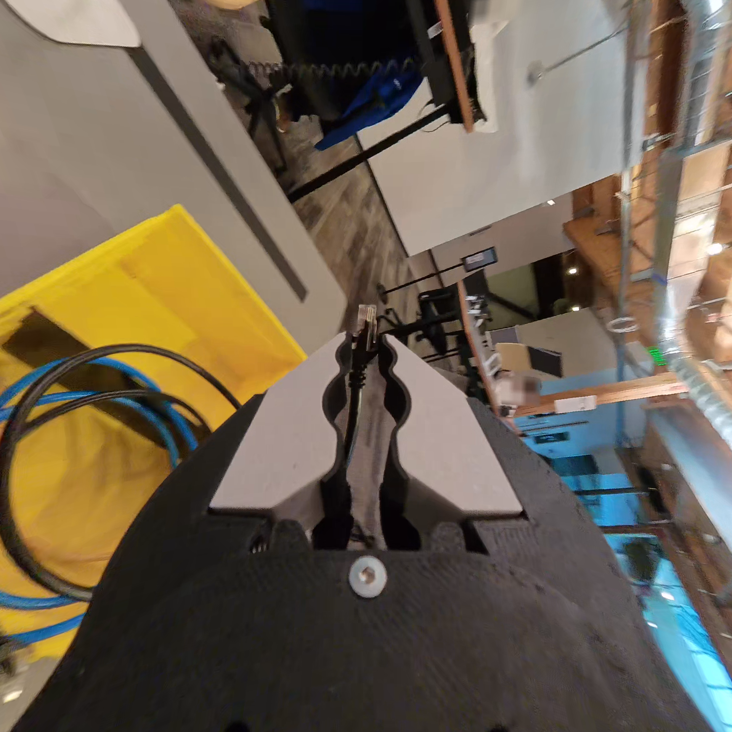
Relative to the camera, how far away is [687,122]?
7.686ft

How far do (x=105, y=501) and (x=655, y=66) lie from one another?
15.582ft

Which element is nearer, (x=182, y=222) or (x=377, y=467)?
(x=182, y=222)

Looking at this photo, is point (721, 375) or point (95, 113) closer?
point (95, 113)

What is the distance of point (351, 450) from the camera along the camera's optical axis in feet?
0.46

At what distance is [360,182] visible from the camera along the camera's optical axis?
3.75 meters

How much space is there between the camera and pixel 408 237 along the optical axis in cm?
476.6

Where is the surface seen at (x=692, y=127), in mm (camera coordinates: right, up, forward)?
(2476, 1806, 2326)

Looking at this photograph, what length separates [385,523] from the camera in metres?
0.45

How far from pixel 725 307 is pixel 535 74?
312.4 centimetres

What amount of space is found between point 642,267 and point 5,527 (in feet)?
20.97

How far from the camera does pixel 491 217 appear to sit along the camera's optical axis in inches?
173.48

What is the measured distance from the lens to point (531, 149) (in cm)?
380.3

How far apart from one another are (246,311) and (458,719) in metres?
0.36

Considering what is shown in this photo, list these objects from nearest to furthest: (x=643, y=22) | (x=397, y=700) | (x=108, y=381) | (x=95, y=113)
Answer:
(x=397, y=700), (x=108, y=381), (x=95, y=113), (x=643, y=22)

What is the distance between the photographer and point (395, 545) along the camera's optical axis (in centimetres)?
40.5

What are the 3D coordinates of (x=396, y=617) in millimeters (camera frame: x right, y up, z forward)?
(4, -37, 45)
